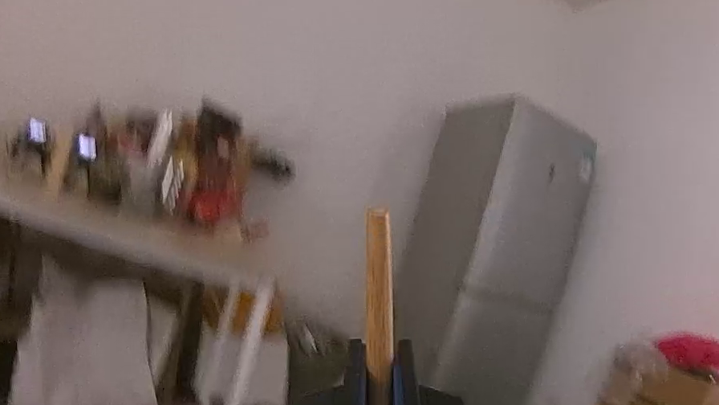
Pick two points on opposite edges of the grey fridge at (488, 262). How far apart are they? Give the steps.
Actual size: about 81.7 cm
Edges: (409, 238), (564, 285)
Apparent size = sqrt((564 - 409)^2 + (285 - 238)^2) = 162 px
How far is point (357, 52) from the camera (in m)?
2.407
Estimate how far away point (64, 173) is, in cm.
119.0
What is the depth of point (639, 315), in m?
1.946
